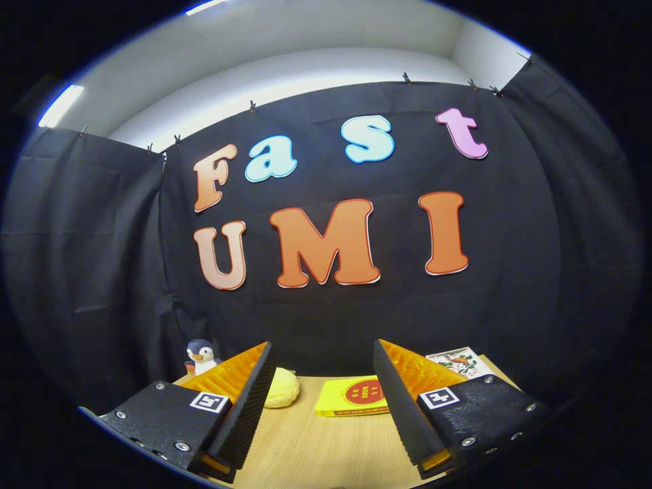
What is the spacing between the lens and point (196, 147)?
99.9 centimetres

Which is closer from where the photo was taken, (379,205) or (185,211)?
(379,205)

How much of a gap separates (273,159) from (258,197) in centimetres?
19.8

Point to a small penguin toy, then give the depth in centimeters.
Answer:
(200, 355), 54.3 centimeters

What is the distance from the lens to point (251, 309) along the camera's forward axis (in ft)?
2.668

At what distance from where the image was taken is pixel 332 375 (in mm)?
700

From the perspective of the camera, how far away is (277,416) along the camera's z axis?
15.83 inches

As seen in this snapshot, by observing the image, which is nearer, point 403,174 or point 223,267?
point 403,174

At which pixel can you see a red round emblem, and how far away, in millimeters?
(353, 397), 433 millimeters

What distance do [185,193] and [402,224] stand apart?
104.4 centimetres

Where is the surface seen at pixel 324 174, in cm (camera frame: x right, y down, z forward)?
(-0.5, -29.7, 78.3)

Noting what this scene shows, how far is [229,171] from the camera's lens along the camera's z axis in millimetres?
907

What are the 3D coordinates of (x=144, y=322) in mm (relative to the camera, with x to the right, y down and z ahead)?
(-917, 438, 776)

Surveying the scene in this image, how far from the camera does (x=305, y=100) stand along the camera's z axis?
2.787ft

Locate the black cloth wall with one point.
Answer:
(96, 271)

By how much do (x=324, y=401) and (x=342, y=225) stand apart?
621 millimetres

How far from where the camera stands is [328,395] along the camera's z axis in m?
0.463

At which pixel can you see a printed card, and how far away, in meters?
(460,361), 0.441 meters

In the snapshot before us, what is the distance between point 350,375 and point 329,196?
75.3cm

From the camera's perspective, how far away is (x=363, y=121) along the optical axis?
2.519ft

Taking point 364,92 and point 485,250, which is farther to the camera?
point 364,92
